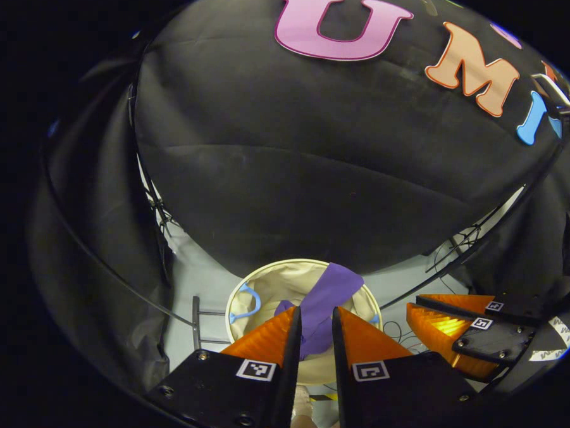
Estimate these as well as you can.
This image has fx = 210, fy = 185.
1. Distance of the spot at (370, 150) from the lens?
It's about 43.5 cm away.
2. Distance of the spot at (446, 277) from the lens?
It's about 87.4 cm away.
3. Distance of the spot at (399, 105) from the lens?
It's about 34.0 cm away.
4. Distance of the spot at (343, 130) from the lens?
It's about 40.6 cm away.
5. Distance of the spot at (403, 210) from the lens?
It's about 57.2 cm away.
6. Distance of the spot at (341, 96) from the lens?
It's about 34.9 cm away.
